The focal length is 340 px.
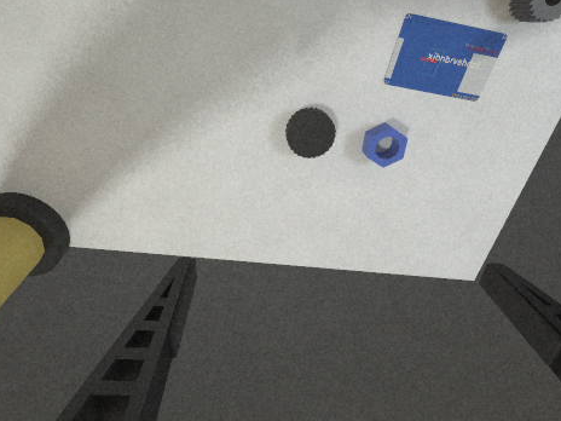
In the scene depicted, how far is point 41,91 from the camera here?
0.862 feet

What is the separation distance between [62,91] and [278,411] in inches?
65.53

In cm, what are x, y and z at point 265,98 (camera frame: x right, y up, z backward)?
(-1.4, 9.6, -28.2)

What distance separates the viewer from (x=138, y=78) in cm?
26.4

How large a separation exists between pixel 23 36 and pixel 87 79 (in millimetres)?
53

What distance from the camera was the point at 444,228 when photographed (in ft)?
1.20

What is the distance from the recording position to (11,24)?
23.7 centimetres

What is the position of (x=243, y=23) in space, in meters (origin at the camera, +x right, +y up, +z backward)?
(-0.030, 0.145, -0.251)

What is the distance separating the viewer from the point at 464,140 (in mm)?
317

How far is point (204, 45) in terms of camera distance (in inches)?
10.09

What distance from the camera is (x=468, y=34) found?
0.883ft

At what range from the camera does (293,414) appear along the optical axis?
160.0 cm
